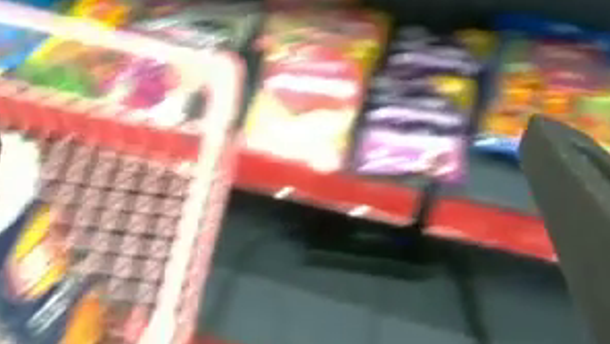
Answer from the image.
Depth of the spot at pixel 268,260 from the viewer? 43.8 inches
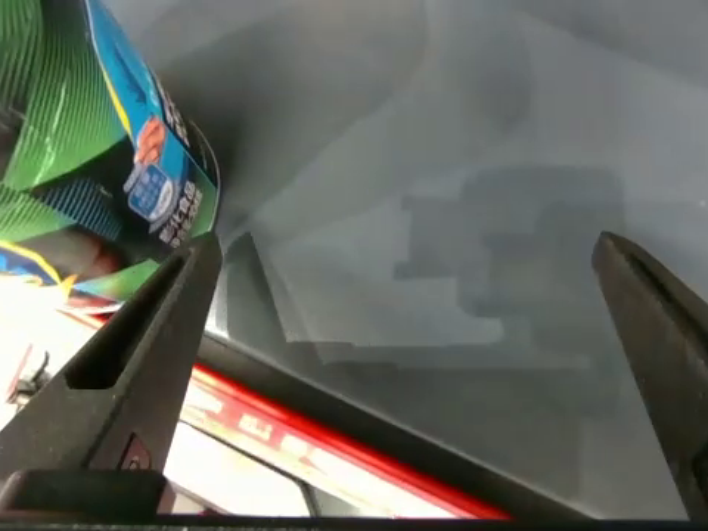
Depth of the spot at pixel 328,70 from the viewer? 6.3 inches
